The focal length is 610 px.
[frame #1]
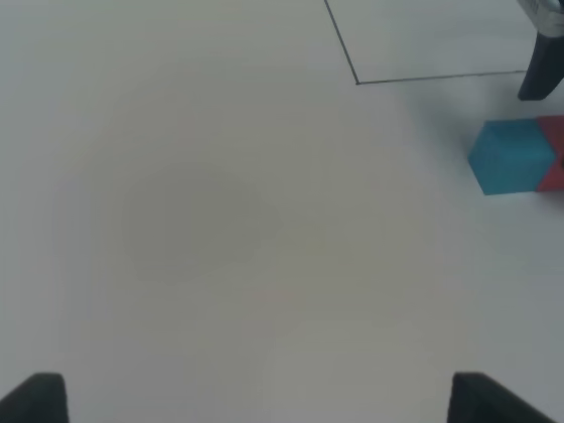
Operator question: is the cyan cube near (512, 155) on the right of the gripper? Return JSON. {"value": true}
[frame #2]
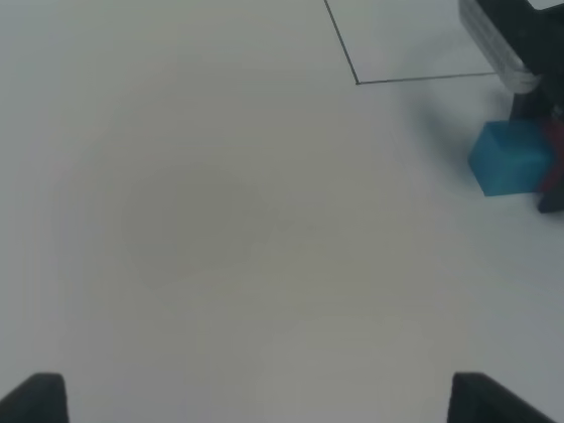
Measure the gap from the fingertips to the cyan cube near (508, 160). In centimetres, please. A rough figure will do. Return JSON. {"value_cm": 37}
